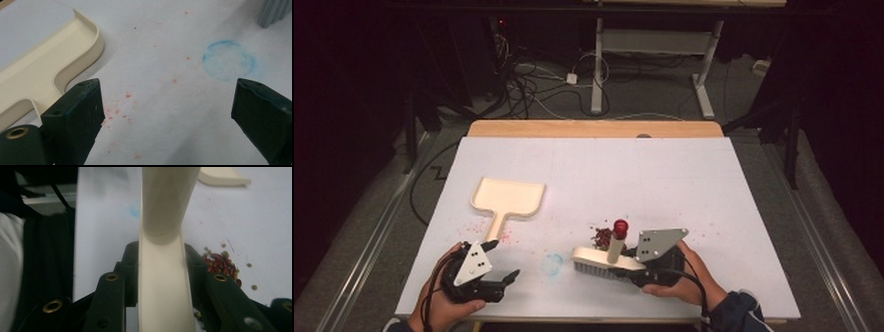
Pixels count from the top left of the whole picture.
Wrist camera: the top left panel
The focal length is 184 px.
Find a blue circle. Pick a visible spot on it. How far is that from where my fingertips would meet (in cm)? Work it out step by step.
Where the fingertips would meet: at (166, 94), depth ≈ 10.8 cm
Blue circle: at (227, 60), depth ≈ 17.1 cm
Ahead = object depth - fingertip depth = 17.1 - 10.8 = 6.3 cm
Right of the fingertips ≈ 6.0 cm
Down from the fingertips ≈ -3.4 cm
Total distance = √(ahead² + right² + down²) = √(6.3² + 6.0² + (-3.4)²) = 9.3 cm
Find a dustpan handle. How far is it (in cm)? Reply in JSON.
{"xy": [25, 80], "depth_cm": 21.6}
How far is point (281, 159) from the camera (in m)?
0.08
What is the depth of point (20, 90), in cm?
20.9
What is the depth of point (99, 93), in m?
0.10
